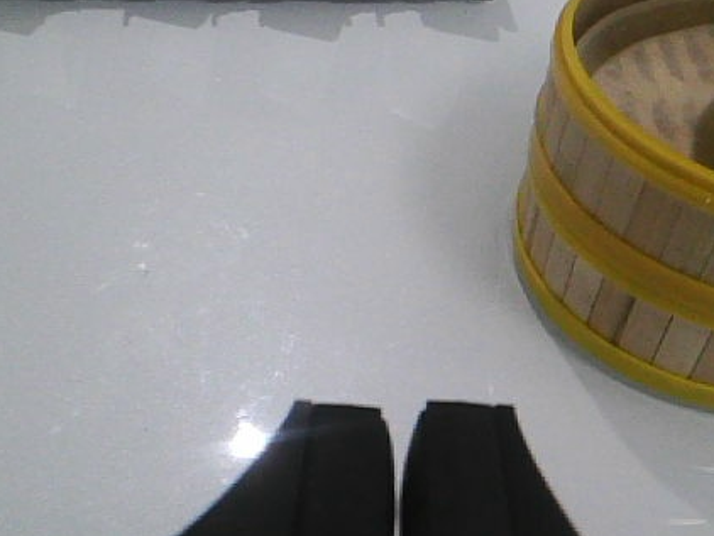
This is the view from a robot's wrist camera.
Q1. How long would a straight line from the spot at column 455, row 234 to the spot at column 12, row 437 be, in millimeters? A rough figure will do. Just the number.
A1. 244

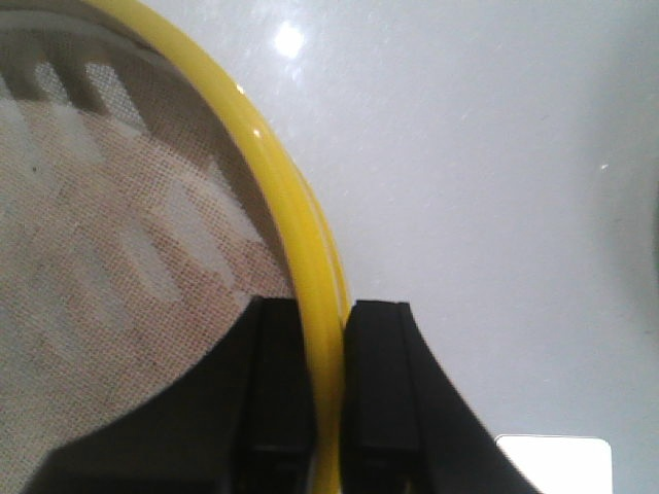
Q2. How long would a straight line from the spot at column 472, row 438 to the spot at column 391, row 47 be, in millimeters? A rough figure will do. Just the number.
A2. 173

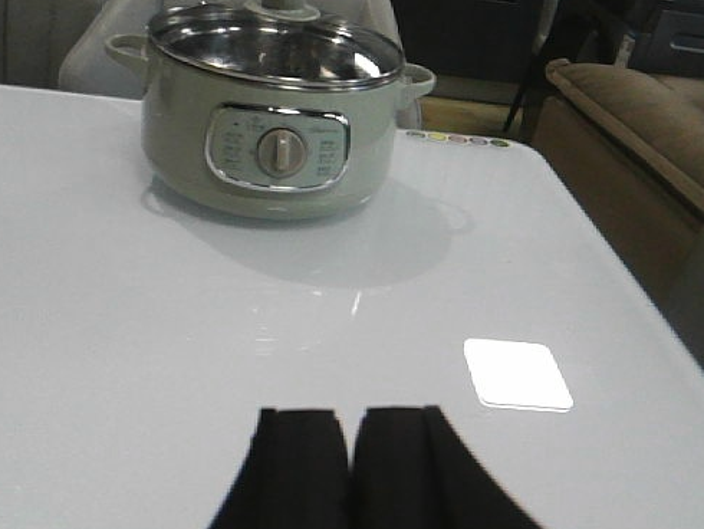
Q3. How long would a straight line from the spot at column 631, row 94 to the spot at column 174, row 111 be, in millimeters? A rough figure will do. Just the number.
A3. 1164

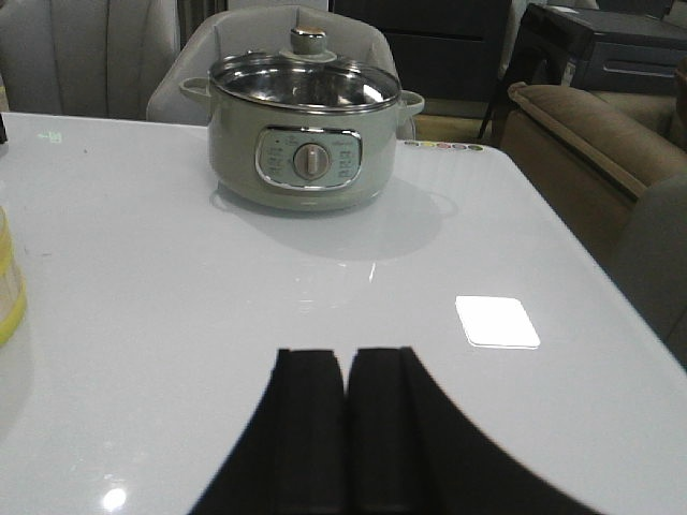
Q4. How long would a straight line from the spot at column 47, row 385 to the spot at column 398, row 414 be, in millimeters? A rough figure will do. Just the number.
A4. 393

